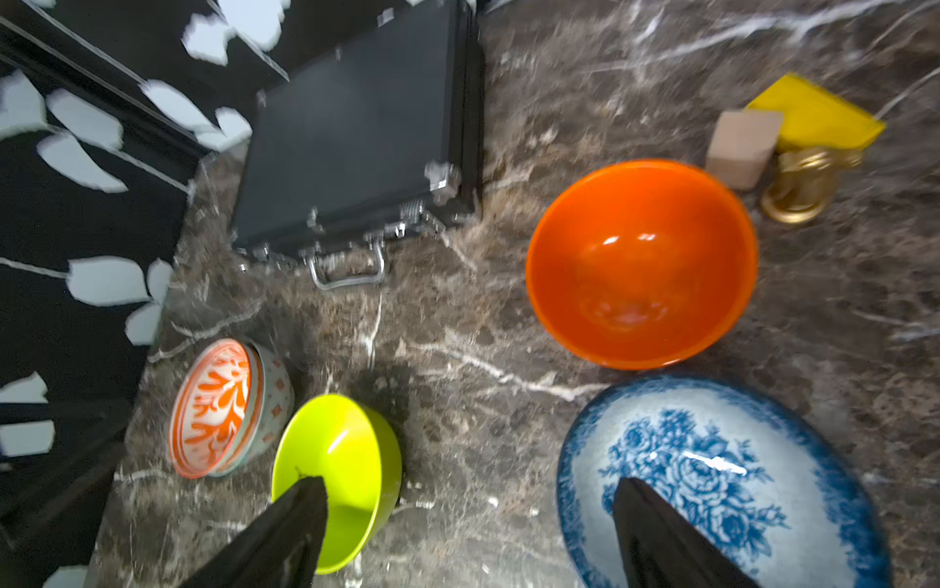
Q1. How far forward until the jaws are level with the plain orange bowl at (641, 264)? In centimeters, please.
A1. 13.8 cm

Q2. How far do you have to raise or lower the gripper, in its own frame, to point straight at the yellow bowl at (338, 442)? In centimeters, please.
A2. Down by 14.6 cm

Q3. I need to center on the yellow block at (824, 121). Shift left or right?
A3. Right

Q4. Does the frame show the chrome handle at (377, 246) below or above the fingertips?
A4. Above

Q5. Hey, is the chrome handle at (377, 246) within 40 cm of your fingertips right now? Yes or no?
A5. Yes

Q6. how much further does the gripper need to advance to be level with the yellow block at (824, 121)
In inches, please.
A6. 6.0 in

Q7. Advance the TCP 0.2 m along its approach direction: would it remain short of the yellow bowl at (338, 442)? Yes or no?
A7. No

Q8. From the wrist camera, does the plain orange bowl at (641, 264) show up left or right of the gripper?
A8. Right

